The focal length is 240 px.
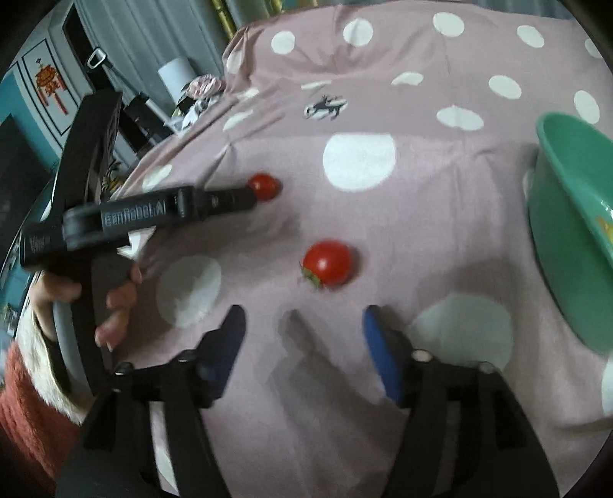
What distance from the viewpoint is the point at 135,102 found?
0.84 meters

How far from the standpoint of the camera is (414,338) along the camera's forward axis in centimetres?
10.5

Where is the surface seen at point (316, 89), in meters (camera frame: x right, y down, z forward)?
(0.016, -0.317, 0.384)

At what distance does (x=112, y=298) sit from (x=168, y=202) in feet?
0.27

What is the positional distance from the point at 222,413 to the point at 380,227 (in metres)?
0.16

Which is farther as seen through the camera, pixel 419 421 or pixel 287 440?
pixel 287 440

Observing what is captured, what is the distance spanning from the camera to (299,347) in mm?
127

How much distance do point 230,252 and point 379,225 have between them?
0.395ft

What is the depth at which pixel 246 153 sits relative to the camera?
0.807ft

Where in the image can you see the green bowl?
[567,230]

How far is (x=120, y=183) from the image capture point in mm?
1631

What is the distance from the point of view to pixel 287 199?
0.21 metres

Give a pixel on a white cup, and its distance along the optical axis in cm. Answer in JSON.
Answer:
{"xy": [176, 77], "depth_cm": 76.7}

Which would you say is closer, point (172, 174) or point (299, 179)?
point (299, 179)

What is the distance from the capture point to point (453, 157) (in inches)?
5.86

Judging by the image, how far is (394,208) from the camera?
0.546 feet

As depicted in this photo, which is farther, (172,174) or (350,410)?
(172,174)

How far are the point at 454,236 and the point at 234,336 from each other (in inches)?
5.34

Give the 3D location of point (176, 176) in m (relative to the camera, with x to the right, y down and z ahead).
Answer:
(-0.211, -0.118, 0.323)
